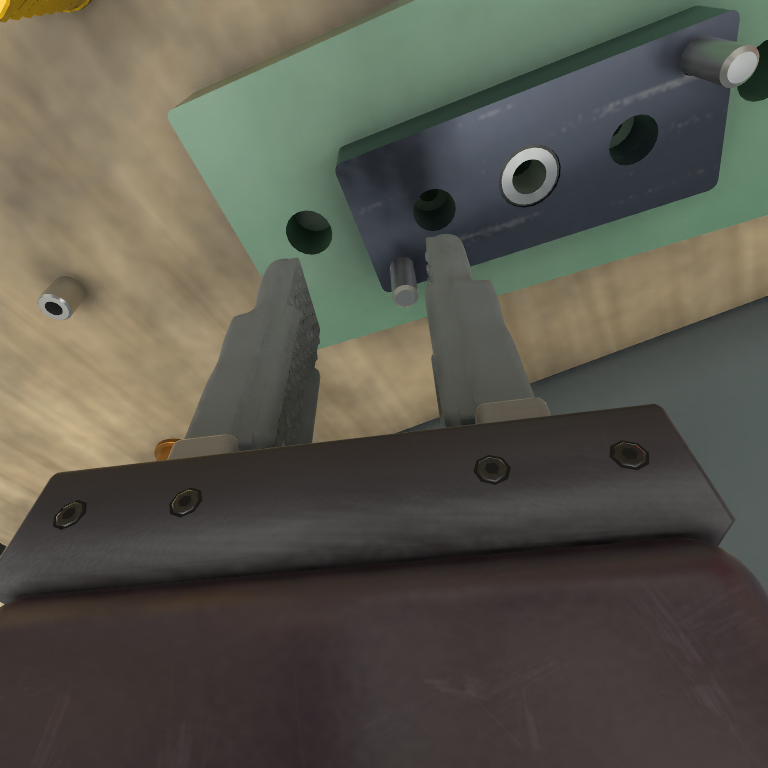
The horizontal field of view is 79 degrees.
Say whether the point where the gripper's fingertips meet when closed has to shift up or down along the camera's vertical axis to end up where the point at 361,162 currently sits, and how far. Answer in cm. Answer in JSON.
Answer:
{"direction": "up", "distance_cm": 4.7}

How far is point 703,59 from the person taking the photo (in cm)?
13.6

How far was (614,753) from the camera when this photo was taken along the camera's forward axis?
0.04 meters

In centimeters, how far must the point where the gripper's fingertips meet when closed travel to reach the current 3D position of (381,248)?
4.3

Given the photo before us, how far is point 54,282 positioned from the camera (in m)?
0.24

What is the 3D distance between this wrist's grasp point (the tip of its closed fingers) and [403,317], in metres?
0.09

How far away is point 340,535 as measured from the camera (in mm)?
58

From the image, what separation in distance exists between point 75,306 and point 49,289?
0.044ft

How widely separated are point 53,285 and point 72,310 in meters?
0.02

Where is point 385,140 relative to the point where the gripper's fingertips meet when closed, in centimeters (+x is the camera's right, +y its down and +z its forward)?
(0.5, -5.5, 1.5)

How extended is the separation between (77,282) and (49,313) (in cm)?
2.1

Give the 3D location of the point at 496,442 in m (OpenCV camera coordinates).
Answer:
(0.016, 0.008, 0.065)

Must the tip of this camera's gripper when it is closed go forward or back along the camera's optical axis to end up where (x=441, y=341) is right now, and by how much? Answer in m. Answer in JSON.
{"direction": "back", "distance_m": 0.049}

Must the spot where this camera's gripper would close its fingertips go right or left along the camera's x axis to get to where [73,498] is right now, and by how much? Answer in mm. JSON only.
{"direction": "left", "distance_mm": 42}

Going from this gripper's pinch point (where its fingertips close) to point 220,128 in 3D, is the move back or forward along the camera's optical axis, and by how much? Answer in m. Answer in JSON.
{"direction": "forward", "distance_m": 0.024}

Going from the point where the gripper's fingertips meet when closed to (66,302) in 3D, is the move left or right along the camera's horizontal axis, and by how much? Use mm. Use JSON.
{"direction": "left", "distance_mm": 157}

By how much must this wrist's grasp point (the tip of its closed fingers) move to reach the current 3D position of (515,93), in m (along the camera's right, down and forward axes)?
(0.048, -0.064, 0.002)

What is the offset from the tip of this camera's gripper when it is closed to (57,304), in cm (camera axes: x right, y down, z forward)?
(-16.8, -1.0, 9.5)

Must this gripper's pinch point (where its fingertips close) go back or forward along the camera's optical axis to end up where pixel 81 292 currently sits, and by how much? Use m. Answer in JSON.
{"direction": "forward", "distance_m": 0.097}

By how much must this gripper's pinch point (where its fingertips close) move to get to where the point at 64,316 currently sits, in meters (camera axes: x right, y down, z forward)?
(-0.161, -0.003, 0.091)
